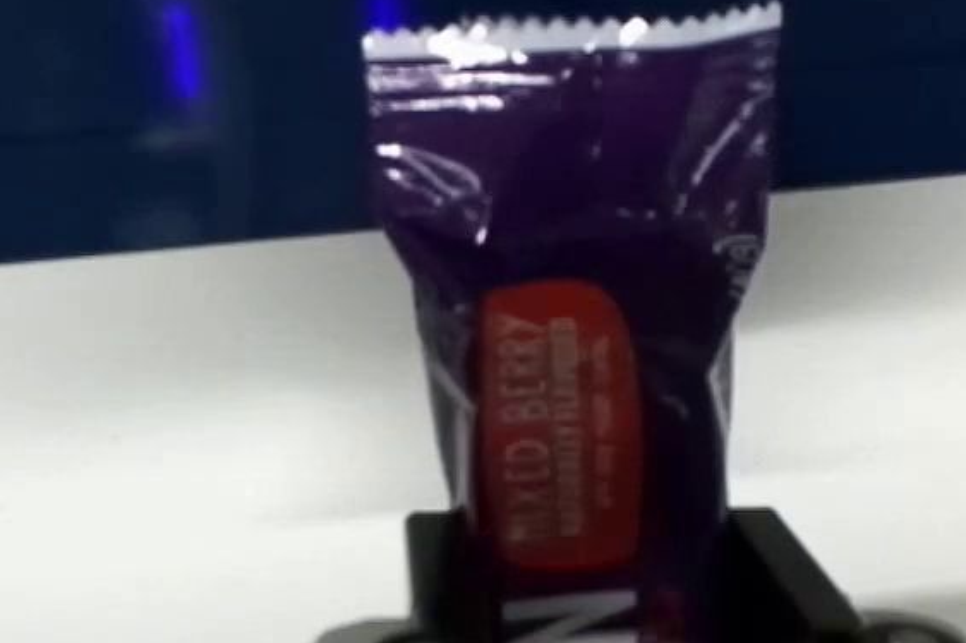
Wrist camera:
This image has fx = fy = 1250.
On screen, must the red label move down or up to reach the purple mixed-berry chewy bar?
up
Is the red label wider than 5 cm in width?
no
